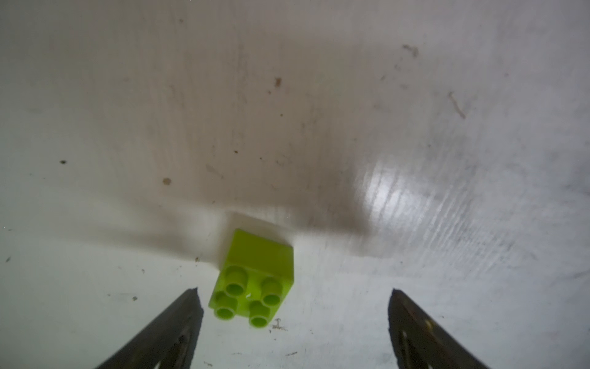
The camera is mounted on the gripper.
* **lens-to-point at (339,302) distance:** 12.7 centimeters
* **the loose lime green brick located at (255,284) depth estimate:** 9.0 centimeters
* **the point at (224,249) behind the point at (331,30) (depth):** 4.0 centimeters
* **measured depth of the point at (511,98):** 7.6 centimeters
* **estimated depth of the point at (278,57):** 7.0 centimeters
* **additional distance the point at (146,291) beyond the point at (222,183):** 3.0 centimeters
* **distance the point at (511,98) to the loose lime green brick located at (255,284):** 12.2 centimeters
